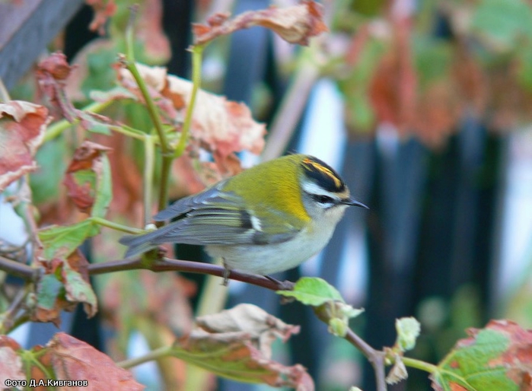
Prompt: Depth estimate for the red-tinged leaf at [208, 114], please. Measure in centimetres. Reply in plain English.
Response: The estimated depth of the red-tinged leaf at [208, 114] from the camera is 40.1 cm.

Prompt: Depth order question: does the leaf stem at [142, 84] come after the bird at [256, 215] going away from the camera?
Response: No

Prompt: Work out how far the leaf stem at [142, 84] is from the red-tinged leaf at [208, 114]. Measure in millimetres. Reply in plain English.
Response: The Euclidean distance from the leaf stem at [142, 84] to the red-tinged leaf at [208, 114] measures 61 mm.

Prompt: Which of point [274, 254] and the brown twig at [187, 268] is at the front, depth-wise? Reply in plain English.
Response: In this photo, of point [274, 254] and the brown twig at [187, 268], the one closer to the camera is the brown twig at [187, 268].

